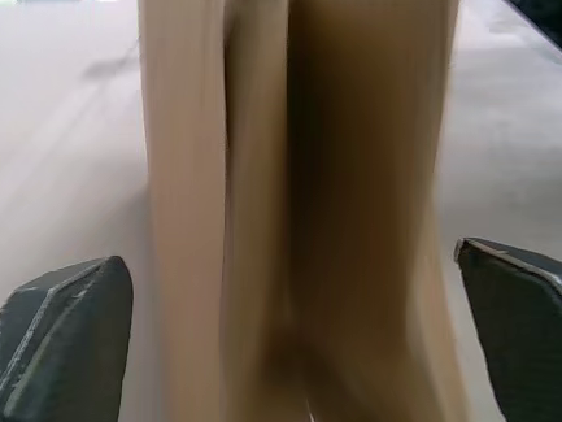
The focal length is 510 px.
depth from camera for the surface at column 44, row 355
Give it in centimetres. About 6.0 centimetres
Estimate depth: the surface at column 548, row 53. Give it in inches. About 17.7 inches
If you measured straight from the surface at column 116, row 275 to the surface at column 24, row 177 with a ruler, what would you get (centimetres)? About 23.6 centimetres
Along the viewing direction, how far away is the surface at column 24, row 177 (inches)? About 11.3 inches
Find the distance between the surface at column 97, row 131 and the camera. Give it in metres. About 0.335 metres
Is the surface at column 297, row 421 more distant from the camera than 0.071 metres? Yes
